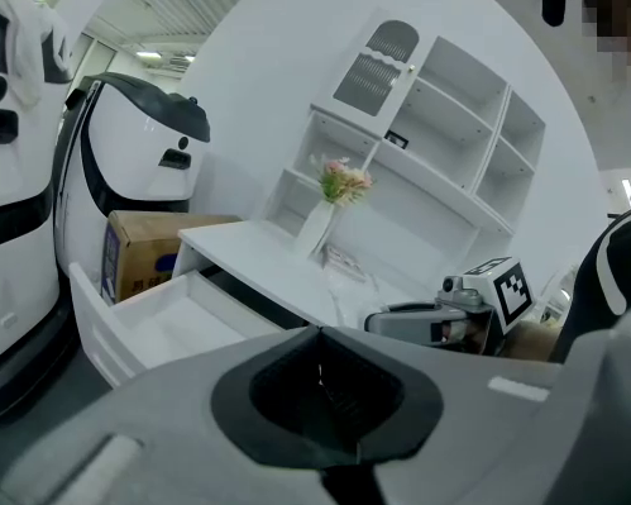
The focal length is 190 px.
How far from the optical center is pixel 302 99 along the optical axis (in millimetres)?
836

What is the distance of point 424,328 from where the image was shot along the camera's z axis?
0.577 feet

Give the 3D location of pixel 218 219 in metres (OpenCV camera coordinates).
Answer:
(-0.439, -0.143, 0.797)

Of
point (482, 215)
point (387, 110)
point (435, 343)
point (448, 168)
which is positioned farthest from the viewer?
point (448, 168)

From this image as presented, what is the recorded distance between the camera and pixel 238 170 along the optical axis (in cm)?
97.7

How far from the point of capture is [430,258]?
0.926 meters

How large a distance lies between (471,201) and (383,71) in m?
0.634

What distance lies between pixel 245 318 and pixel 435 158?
1.072 m

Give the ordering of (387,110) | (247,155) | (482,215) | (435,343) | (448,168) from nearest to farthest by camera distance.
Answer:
(435,343) → (387,110) → (482,215) → (448,168) → (247,155)

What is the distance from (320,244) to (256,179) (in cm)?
56.3

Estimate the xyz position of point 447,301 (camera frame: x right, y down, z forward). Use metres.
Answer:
(0.160, 0.063, 0.204)

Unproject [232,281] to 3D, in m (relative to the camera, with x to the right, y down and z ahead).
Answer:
(-0.274, 0.098, 0.600)

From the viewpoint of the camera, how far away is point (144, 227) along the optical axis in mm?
437

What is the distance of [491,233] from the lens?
758 millimetres

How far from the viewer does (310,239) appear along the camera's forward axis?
2.139 feet

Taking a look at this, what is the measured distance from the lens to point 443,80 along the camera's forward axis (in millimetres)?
677

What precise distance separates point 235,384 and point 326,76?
0.908m

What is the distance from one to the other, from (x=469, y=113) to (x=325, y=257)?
86.0 cm

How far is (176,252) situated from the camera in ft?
1.730

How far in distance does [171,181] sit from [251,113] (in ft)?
1.952

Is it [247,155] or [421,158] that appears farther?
[247,155]

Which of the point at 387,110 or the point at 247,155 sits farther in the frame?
the point at 247,155

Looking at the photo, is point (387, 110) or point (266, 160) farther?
point (266, 160)
